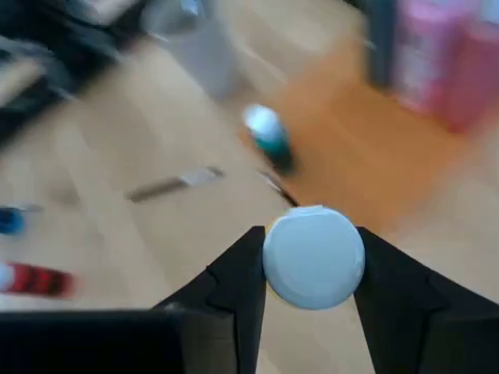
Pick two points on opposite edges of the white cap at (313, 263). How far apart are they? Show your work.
True size ≈ 2.6 cm
Endpoints: (313, 207), (313, 309)
Apparent size = 309 − 207 = 102 px
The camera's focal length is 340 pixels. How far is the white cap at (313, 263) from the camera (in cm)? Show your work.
Depth = focal length × true size / apparent size = 340 × 2.6 / 102 = 8.7 cm
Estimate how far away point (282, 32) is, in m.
0.505
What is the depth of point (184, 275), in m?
0.392
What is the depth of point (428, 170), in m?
0.366
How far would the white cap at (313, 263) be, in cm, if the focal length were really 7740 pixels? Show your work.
Depth = focal length × true size / apparent size = 7740 × 2.6 / 102 = 197.3 cm
